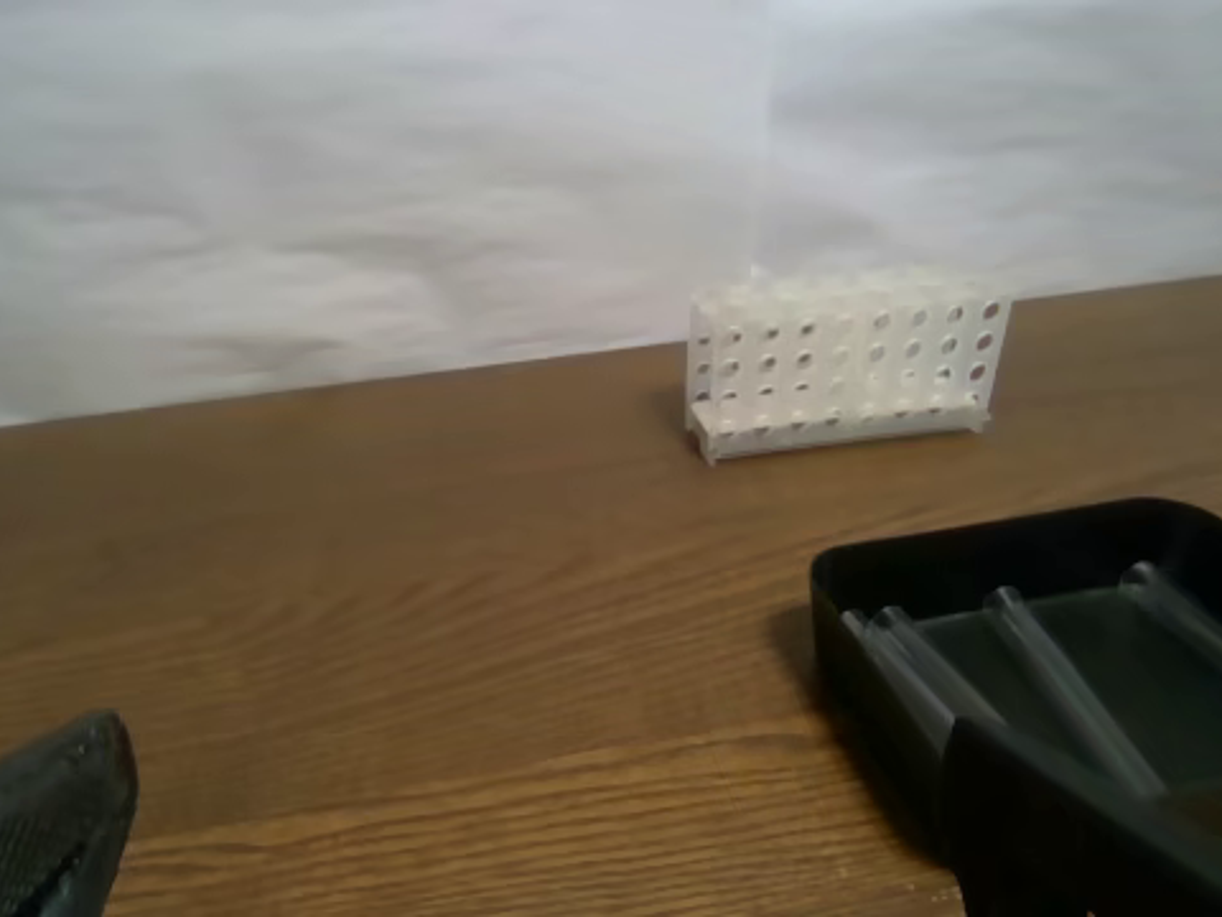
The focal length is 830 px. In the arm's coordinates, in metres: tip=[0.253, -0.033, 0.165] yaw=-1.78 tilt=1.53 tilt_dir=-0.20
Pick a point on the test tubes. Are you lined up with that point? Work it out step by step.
Test tubes: at (1057, 668)
Where the gripper would land if it went straight down: below the image
Error right in the image ≈ 0.197 m
Error up in the image ≈ 0.190 m
Image right, in the arm's axes = (cos(yaw), sin(yaw)) = (cos(-1.78), sin(-1.78)) = (-0.208, -0.978)
Image up, in the arm's axes = (-sin(yaw), cos(yaw)) = (0.978, -0.208)
Move = error right × image right + error up × image up = 0.197 × (-0.208, -0.978) + 0.190 × (0.978, -0.208) = (0.145, -0.232) m
Target = tip + move = (0.253, -0.033) + (0.145, -0.232) = (0.398, -0.265) m
Length of the move = √(0.145² + (-0.232)²) = 0.274 m
Lined up (within 0.02 m)? 0.274 ≥ 0.02, so no
